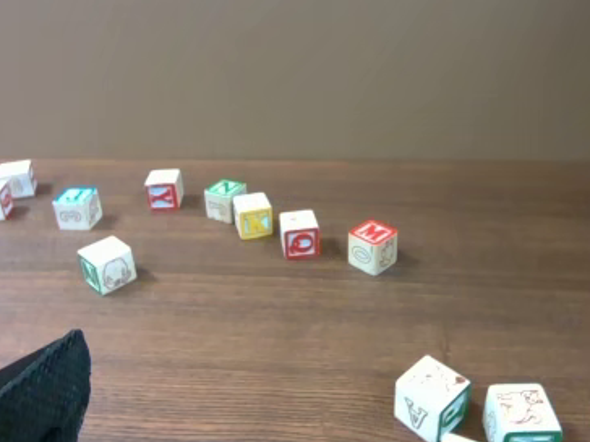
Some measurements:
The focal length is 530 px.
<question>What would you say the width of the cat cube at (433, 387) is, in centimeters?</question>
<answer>4.2 cm</answer>
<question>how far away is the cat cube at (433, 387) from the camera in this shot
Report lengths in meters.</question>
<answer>0.289 m</answer>
